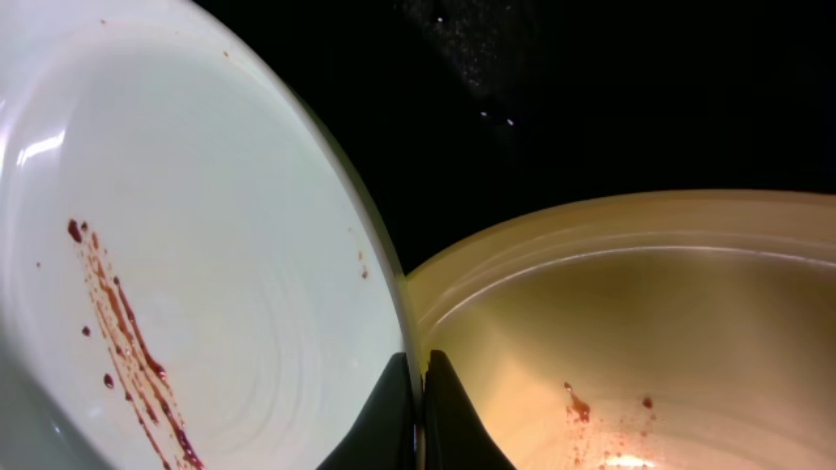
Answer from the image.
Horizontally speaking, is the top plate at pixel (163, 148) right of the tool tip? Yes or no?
No.

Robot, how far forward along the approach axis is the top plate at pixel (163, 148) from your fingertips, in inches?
About 1.9 inches.

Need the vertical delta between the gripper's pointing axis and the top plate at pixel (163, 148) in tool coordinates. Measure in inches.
Up 1.7 inches.

